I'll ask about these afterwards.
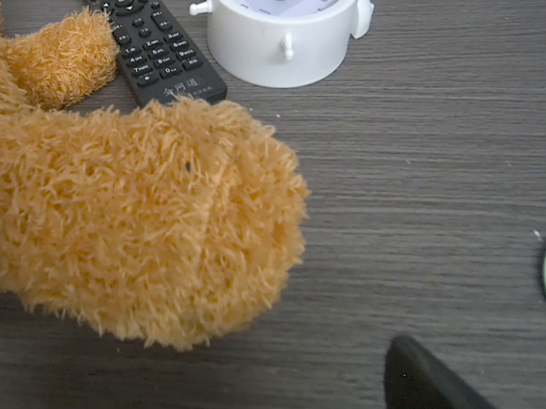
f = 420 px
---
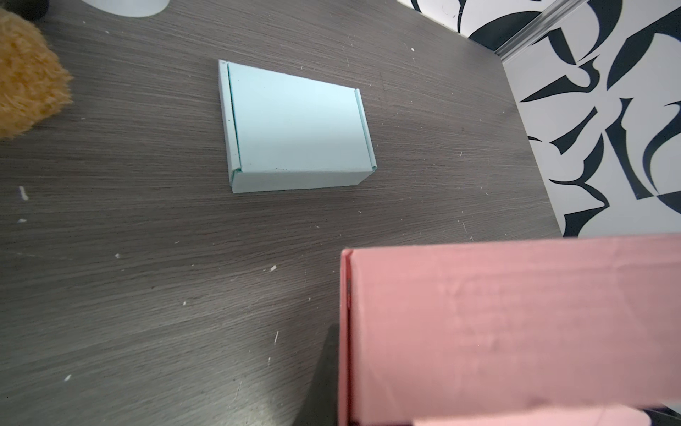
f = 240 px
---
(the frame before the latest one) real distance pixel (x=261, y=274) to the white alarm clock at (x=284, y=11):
6.2 inches
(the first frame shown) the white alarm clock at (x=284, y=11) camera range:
8.8 inches
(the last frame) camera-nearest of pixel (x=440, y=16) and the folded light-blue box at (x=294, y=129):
the folded light-blue box at (x=294, y=129)
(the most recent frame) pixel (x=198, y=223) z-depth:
8.3 inches
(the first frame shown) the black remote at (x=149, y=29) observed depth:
9.0 inches
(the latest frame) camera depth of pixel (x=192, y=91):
9.3 inches
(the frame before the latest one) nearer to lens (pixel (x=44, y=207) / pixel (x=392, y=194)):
pixel (x=44, y=207)
